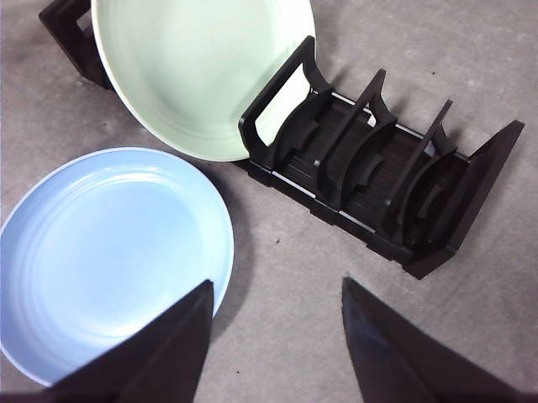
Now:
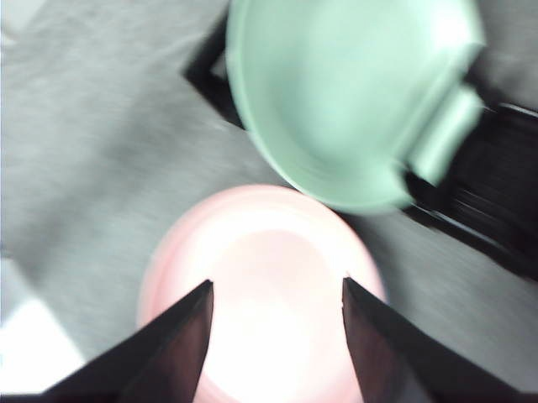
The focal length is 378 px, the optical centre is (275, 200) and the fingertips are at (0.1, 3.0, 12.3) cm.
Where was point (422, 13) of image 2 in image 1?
[273, 8]
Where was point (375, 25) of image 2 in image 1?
[233, 9]
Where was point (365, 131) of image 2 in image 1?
[220, 99]
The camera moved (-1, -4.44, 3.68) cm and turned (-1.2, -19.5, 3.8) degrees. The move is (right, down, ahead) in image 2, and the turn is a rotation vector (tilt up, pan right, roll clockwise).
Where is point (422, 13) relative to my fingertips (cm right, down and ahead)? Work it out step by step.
Same point in image 1: (273, 8)
Lens distortion: small
With the camera's turn undone = (273, 8) rotated by (1.2, 19.5, -3.8) degrees = (393, -17)
Parallax in y = -17 - 13 = -30 px
Pixels from centre = -17 - 200 = -217 px
Depth = (focal length * move down - pixels from centre * move ahead) / parallax = (378 * (-4.44) - (-217) * 3.68) / (-30) = (-1678.32 - (-798.56)) / (-30) = -879.76 / (-30) = 29.3 cm
Right of the camera = (x - centre x) * depth / focal length = (422 - 275) * 29.3 / 378 = 11.4 cm
Down from the camera = (y - centre y) * depth / focal length = (13 - 200) * 29.3 / 378 = -14.5 cm
From the fingertips = (right, down, depth) - fingertips = (11.4, -14.5, 29.3) - (0.1, 3.0, 12.3) = (11.3, -17.5, 17.0) cm
Between the fingers? no
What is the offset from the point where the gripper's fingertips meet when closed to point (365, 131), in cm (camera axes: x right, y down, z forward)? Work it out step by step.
Same point in image 1: (220, 99)
Lens distortion: small
With the camera's turn undone = (220, 99) rotated by (1.2, 19.5, -3.8) degrees = (343, 89)
Parallax in y = 89 - 131 = -42 px
Pixels from centre = 89 - 200 = -111 px
Depth = (focal length * move down - pixels from centre * move ahead) / parallax = (378 * (-4.44) - (-111) * 3.68) / (-42) = (-1678.32 - (-408.48)) / (-42) = -1269.84 / (-42) = 30.2 cm
Right of the camera = (x - centre x) * depth / focal length = (365 - 275) * 30.2 / 378 = 7.2 cm
Down from the camera = (y - centre y) * depth / focal length = (131 - 200) * 30.2 / 378 = -5.5 cm
From the fingertips = (right, down, depth) - fingertips = (7.2, -5.5, 30.2) - (0.1, 3.0, 12.3) = (7.1, -8.5, 17.9) cm
Between the fingers? no
